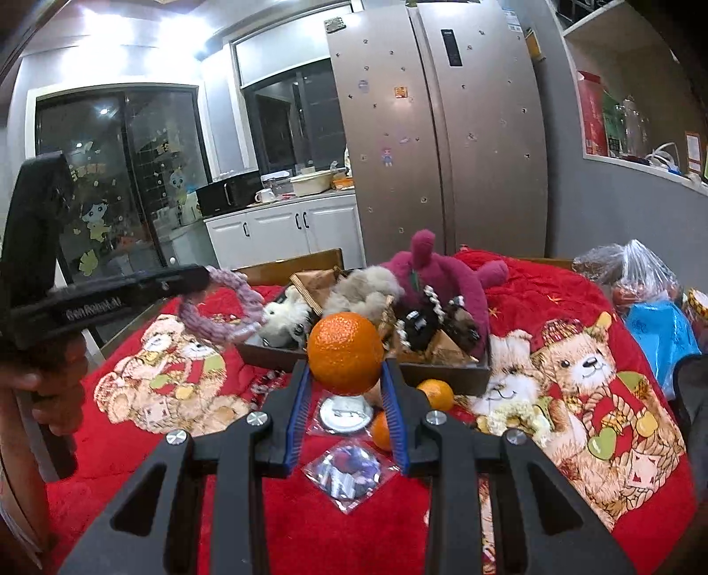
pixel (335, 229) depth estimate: 171.3 centimetres.
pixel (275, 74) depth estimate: 157.8 centimetres.
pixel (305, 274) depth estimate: 33.7 centimetres.
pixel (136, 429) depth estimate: 24.8 centimetres.
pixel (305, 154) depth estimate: 195.8 centimetres.
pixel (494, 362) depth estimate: 27.3 centimetres.
